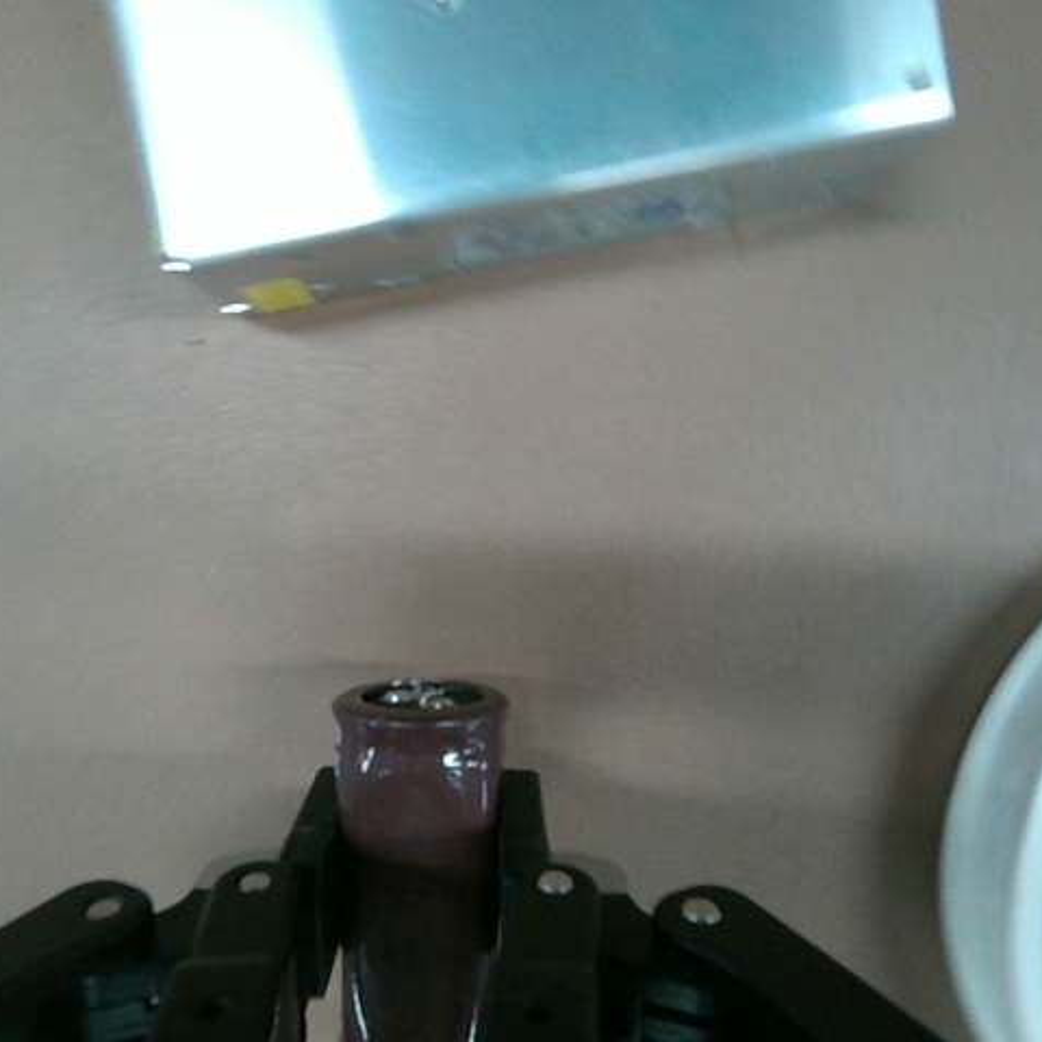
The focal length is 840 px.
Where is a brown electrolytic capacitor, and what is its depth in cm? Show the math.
Pixel: (420, 758)
Edge pixels: (354, 860), (493, 860)
Span in the image = 493 − 354 = 139 px
True span ≈ 2.2 cm
Depth = focal length × true span / span in the image = 840 × 2.2 / 139 = 13.3 cm
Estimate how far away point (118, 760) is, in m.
0.177
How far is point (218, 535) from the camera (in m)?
0.175
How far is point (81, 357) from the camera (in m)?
0.174
